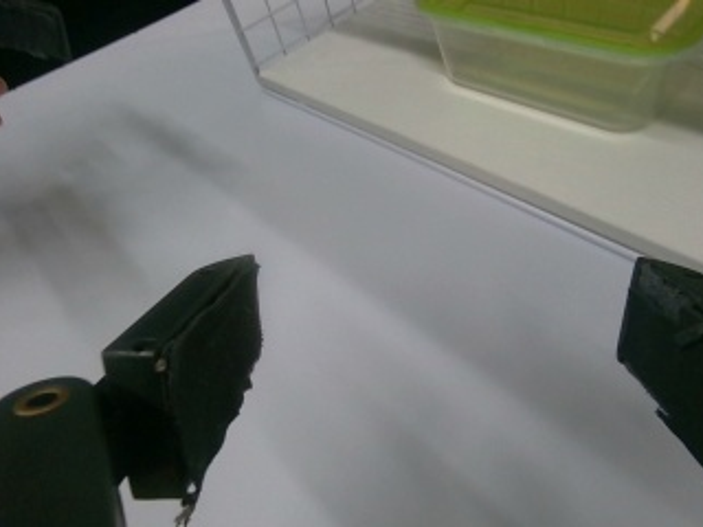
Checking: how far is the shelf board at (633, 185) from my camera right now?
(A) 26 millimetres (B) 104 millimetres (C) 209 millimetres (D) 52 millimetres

(C) 209 millimetres

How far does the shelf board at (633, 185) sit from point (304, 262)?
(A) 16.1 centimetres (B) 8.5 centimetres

(A) 16.1 centimetres

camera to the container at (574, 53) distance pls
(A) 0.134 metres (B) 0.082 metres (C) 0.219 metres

(C) 0.219 metres

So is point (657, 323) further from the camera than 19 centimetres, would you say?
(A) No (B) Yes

(A) No

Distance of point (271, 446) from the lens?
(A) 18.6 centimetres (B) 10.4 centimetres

(A) 18.6 centimetres

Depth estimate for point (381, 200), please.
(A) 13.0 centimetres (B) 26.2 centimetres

(B) 26.2 centimetres

